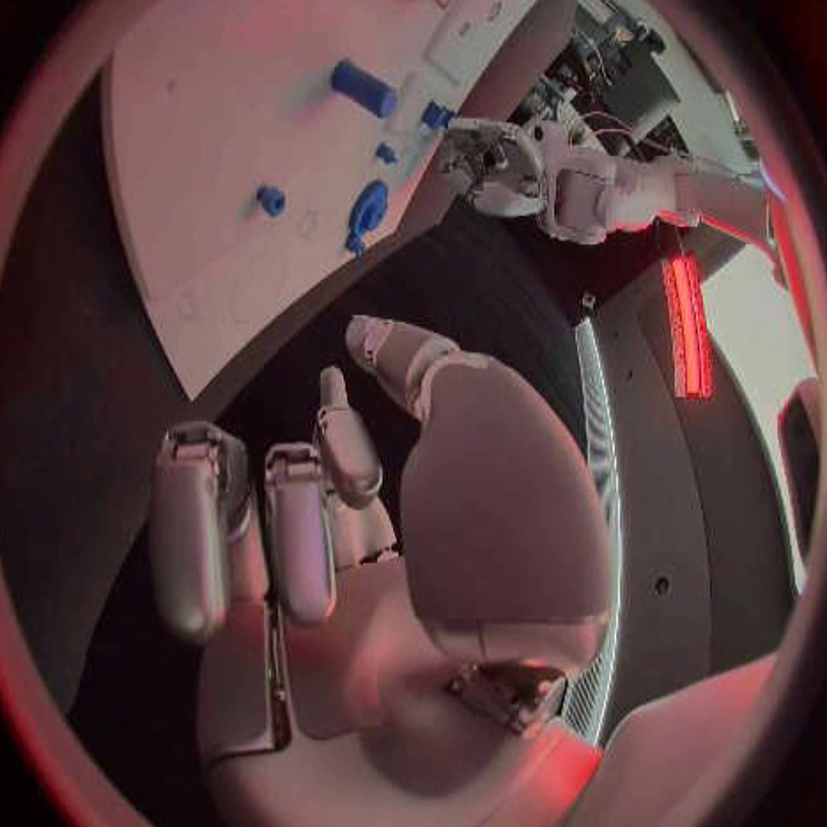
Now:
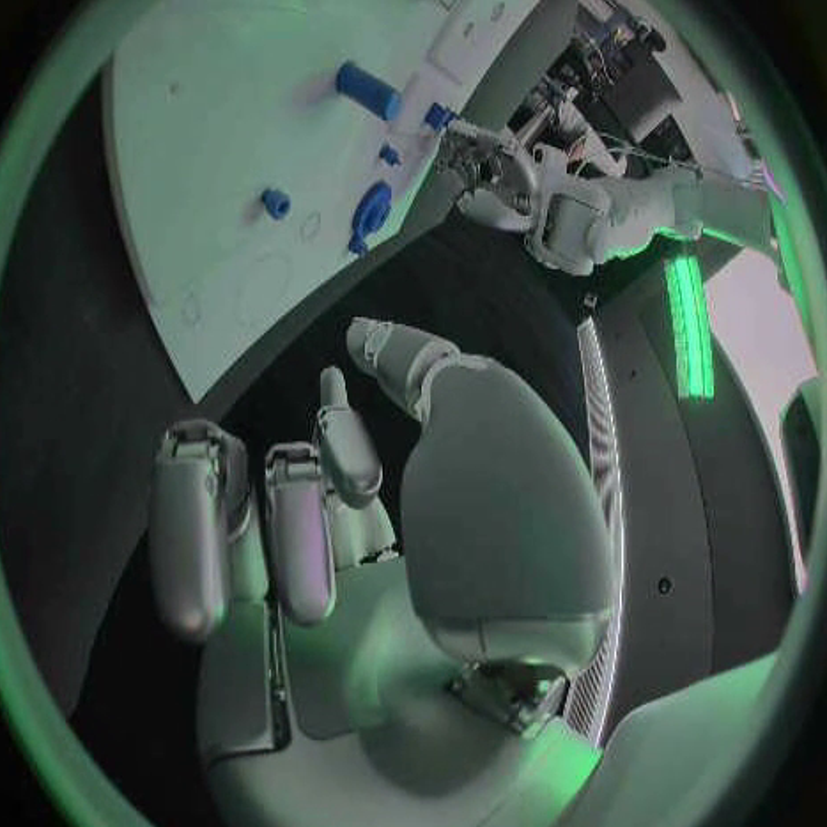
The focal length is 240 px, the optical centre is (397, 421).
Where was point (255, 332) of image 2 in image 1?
[252, 329]
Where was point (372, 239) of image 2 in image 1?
[369, 238]
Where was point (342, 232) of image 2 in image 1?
[339, 231]
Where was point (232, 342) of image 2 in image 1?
[229, 340]
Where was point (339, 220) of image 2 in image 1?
[335, 218]
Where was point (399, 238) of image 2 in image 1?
[396, 237]
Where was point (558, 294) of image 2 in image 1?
[556, 295]
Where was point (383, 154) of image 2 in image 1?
[379, 153]
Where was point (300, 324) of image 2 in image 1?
[297, 323]
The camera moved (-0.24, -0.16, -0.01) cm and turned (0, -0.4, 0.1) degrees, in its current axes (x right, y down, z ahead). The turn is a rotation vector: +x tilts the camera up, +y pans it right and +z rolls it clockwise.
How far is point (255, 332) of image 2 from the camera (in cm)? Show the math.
In image 1: (252, 329)
Lens distortion: too large to triangulate
Estimated depth: about 20.6 cm
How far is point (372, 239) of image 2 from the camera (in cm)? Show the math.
In image 1: (369, 238)
Lens distortion: too large to triangulate
Estimated depth: about 32.7 cm
